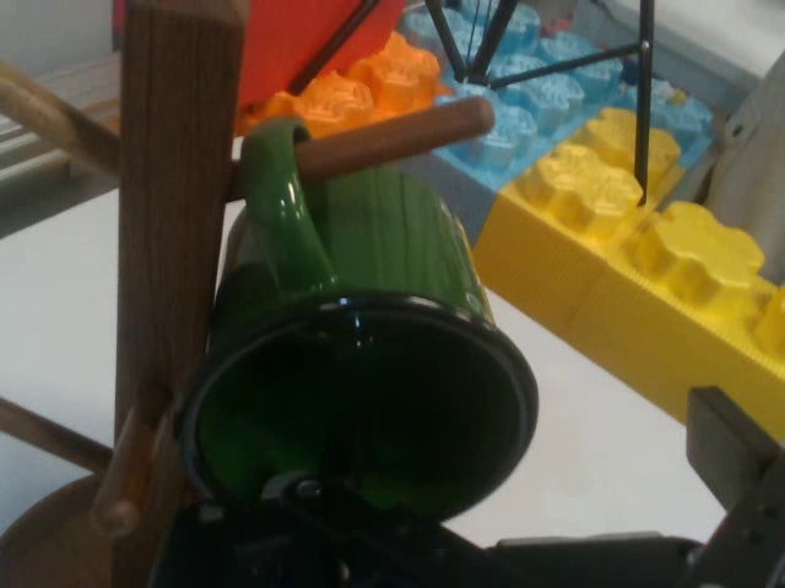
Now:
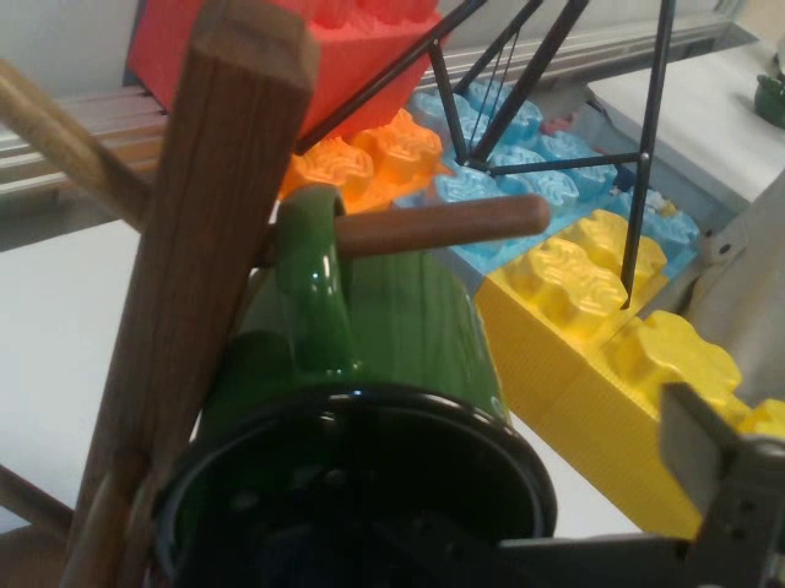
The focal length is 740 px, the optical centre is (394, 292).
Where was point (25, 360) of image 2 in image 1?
[59, 327]
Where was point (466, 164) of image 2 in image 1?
[466, 81]
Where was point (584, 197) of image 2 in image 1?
[591, 98]
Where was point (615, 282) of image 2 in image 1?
[628, 179]
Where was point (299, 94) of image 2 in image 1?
[233, 29]
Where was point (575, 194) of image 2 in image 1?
[581, 95]
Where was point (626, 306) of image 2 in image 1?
[642, 203]
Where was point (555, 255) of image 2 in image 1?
[565, 161]
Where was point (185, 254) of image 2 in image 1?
[161, 196]
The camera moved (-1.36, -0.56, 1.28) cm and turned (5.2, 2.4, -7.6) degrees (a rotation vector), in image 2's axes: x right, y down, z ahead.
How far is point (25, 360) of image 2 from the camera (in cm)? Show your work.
Match in image 1: (59, 327)
Lens distortion: small
Corrected for the turn = (59, 327) rotated by (-5.2, -2.4, 7.6) degrees = (13, 348)
Disparity in x = 13 − 25 = -12 px
Pixels from centre = 13 − 394 = -381 px
Depth = (focal length × move right − pixels from centre × move ahead) ÷ disparity = (740 × (-1.36) − (-381) × 1.28) ÷ (-12) = (-1006.4 − (-487.68)) ÷ (-12) = -518.72 ÷ (-12) = 43.2 cm
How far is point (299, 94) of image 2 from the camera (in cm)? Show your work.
Match in image 1: (233, 29)
Lens distortion: small
Corrected for the turn = (233, 29) rotated by (-5.2, -2.4, 7.6) degrees = (237, 80)
Disparity in x = 237 − 299 = -62 px
Pixels from centre = 237 − 394 = -157 px
Depth = (focal length × move right − pixels from centre × move ahead) ÷ disparity = (740 × (-1.36) − (-157) × 1.28) ÷ (-62) = (-1006.4 − (-200.96)) ÷ (-62) = -805.44 ÷ (-62) = 13.0 cm
